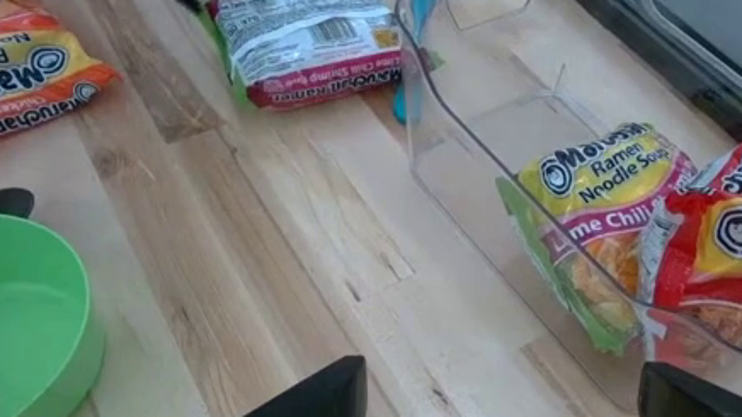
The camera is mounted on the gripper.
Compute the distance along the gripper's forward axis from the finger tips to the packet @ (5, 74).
about 0.260 meters
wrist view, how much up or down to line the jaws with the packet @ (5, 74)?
up by 0.062 meters
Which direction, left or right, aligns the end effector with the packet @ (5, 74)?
left
